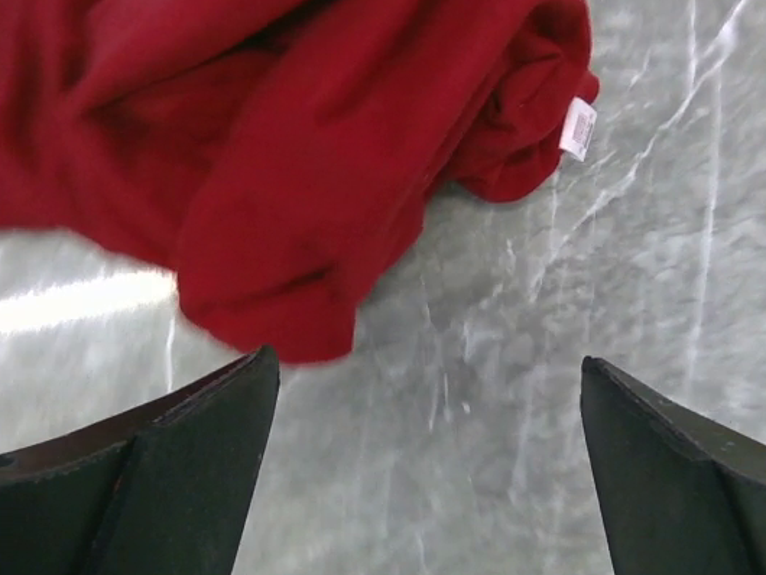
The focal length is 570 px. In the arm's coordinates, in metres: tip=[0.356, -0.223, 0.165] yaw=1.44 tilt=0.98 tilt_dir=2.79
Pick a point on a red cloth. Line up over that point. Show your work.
Red cloth: at (244, 119)
Going straight down, the gripper lands at: (348, 351)
Offset right in the picture ≈ -0.050 m
Offset up in the picture ≈ 0.082 m
Picture right, in the arm's axes = (cos(yaw), sin(yaw)) = (cos(1.44), sin(1.44)) = (0.130, 0.991)
Picture up, in the arm's axes = (-sin(yaw), cos(yaw)) = (-0.991, 0.130)
Move = offset right × picture right + offset up × picture up = -0.050 × (0.130, 0.991) + 0.082 × (-0.991, 0.130) = (-0.088, -0.039) m
Goal = tip + move = (0.356, -0.223) + (-0.088, -0.039) = (0.268, -0.262) m
Length of the move = √((-0.088)² + (-0.039)²) = 0.096 m
Already lined up (within 0.02 m)? 0.096 ≥ 0.02, so no
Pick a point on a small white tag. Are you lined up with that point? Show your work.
Small white tag: at (583, 116)
Going straight down, the gripper lands at: (348, 351)
Offset right in the picture ≈ 0.103 m
Offset up in the picture ≈ 0.117 m
Picture right, in the arm's axes = (cos(yaw), sin(yaw)) = (cos(1.44), sin(1.44)) = (0.130, 0.991)
Picture up, in the arm's axes = (-sin(yaw), cos(yaw)) = (-0.991, 0.130)
Move = offset right × picture right + offset up × picture up = 0.103 × (0.130, 0.991) + 0.117 × (-0.991, 0.130) = (-0.103, 0.117) m
Goal = tip + move = (0.356, -0.223) + (-0.103, 0.117) = (0.253, -0.106) m
Length of the move = √((-0.103)² + 0.117²) = 0.156 m
Lined up (within 0.02 m)? 0.156 ≥ 0.02, so no
